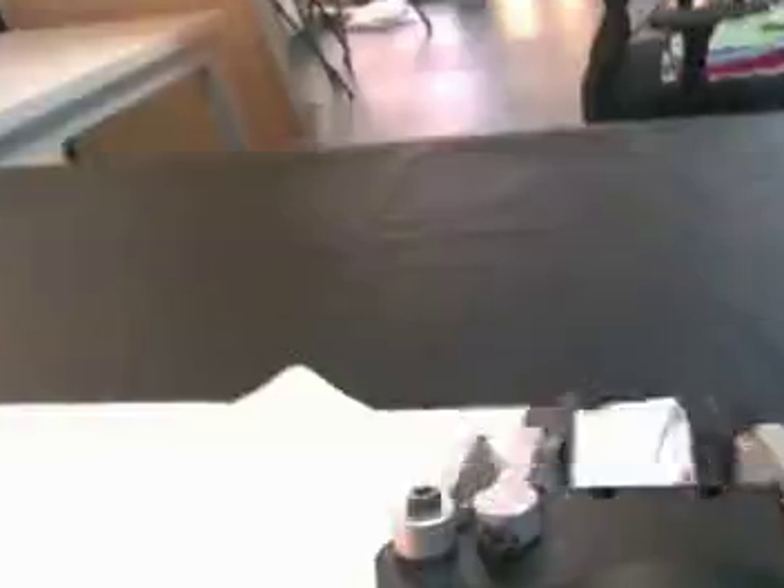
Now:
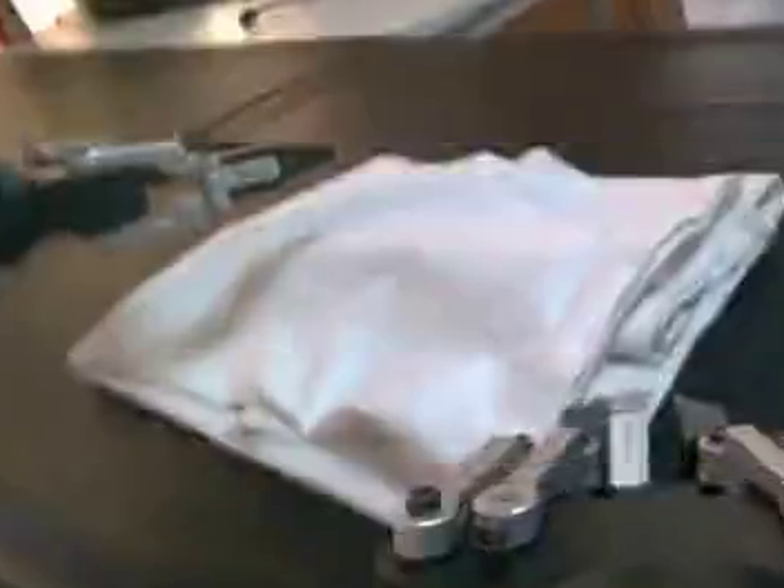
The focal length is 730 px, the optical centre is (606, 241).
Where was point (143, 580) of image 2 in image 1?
out of view
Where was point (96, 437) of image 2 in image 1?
out of view
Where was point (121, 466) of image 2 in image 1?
out of view
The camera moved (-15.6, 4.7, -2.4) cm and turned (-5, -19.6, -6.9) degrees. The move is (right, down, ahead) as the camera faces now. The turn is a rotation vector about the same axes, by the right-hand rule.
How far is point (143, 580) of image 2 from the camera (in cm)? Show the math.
In image 1: out of view, so can't triangulate
Estimated depth: about 24.1 cm
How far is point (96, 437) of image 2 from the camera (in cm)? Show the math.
In image 1: out of view, so can't triangulate
Estimated depth: about 30.8 cm
